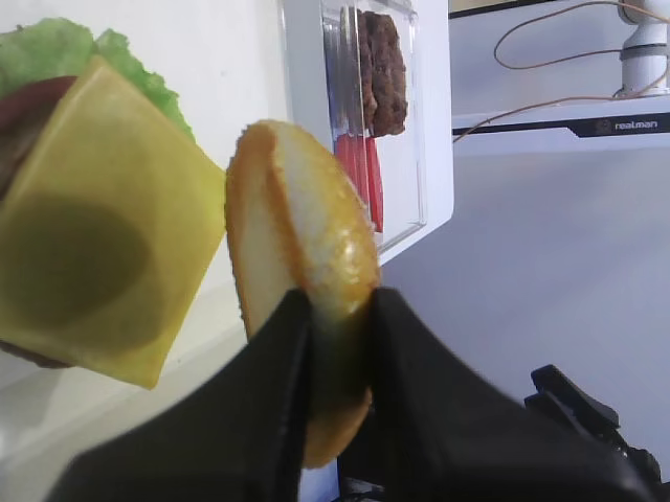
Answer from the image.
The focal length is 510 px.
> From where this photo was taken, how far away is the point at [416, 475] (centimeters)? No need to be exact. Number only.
6
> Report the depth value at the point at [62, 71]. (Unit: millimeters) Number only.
183
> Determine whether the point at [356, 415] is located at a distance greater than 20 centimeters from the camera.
no
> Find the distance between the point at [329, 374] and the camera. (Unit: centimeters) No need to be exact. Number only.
11
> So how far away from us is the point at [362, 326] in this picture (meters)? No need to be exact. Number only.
0.11
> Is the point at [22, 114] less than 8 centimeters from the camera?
no
